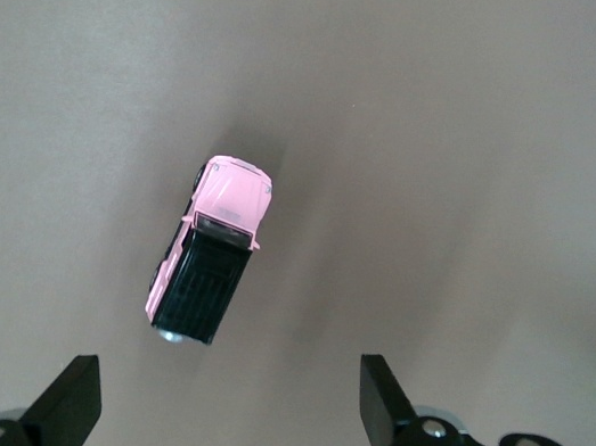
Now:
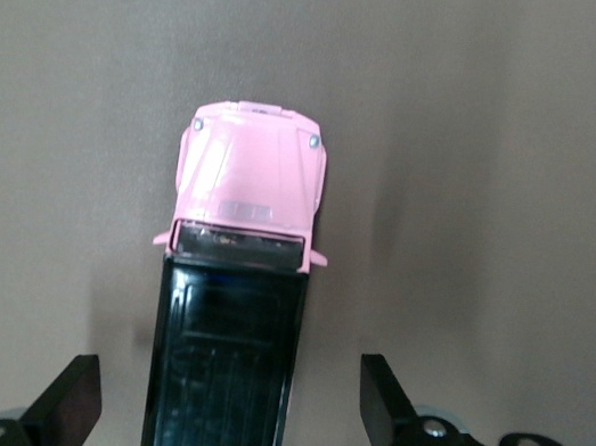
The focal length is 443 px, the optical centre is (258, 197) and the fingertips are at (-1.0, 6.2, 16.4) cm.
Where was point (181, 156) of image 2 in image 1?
[201, 176]
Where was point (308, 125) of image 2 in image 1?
[266, 180]
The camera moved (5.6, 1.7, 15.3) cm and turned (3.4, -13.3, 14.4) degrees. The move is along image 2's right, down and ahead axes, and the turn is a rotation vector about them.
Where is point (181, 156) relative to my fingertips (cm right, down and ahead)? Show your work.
In image 1: (201, 176)
Lens distortion: small
With the camera's turn undone = (201, 176) rotated by (-3.4, 13.3, -14.4) degrees = (303, 204)
Parallax in x = 303 - 181 = 122 px
Pixels from centre = 303 - 258 = 45 px
Depth = (focal length * move right - pixels from centre * move ahead) / parallax = (443 * 5.6 - 45 * 15.3) / 122 = (2480.8 - 688.5) / 122 = 1792.3 / 122 = 14.7 cm
Right of the camera = (x - centre x) * depth / focal length = (181 - 258) * 14.7 / 443 = -2.6 cm
Down from the camera = (y - centre y) * depth / focal length = (156 - 197) * 14.7 / 443 = -1.4 cm
Offset = (right, down, depth) - fingertips = (-2.6, -1.4, 14.7) - (-1.0, 6.2, 16.4) = (-1.6, -7.6, -1.7) cm
Between the fingers? no
